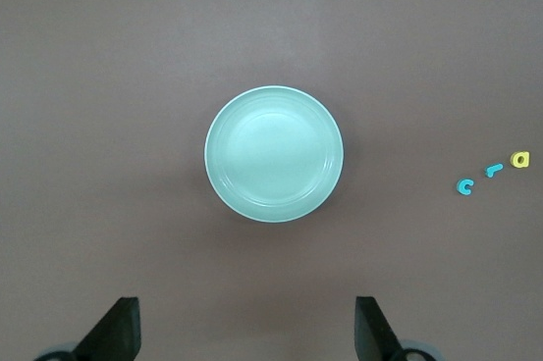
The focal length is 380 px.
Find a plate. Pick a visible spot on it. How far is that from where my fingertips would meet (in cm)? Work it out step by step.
Where the fingertips would meet: pixel (248, 306), depth ≈ 16.4 cm
Plate: pixel (274, 144), depth ≈ 56.0 cm
Forward = object depth − fingertip depth = 56.0 − 16.4 = 39.6 cm
Right of the fingertips ≈ 1.4 cm
Down from the fingertips ≈ -8.9 cm
Total distance = √(forward² + right² + down²) = √(39.6² + 1.4² + (-8.9)²) = 40.6 cm
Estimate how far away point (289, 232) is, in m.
0.588
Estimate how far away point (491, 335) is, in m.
0.631
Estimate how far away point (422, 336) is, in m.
0.626
